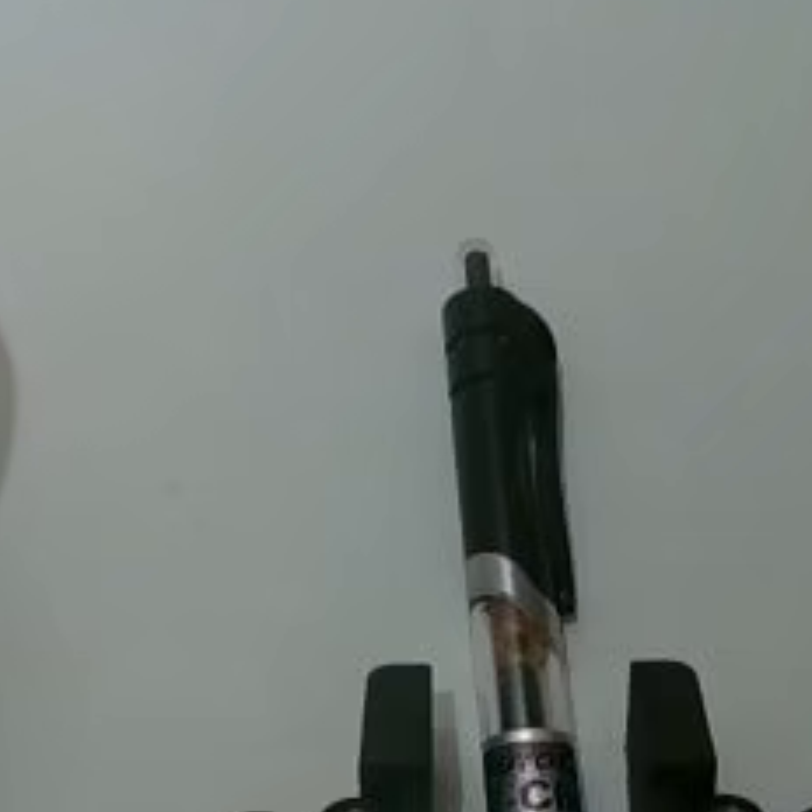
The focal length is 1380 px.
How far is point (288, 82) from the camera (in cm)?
24.4
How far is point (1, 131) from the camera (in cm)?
24.0
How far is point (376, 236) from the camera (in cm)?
22.6
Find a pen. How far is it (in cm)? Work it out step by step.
Position in the image: (509, 530)
Edge pixels: (474, 624), (568, 616)
Apparent span = √((568 - 474)² + (624 - 616)²) = 94 px
Actual span ≈ 1.3 cm
Depth = focal length × actual span / apparent span = 1380 × 1.3 / 94 = 19.1 cm
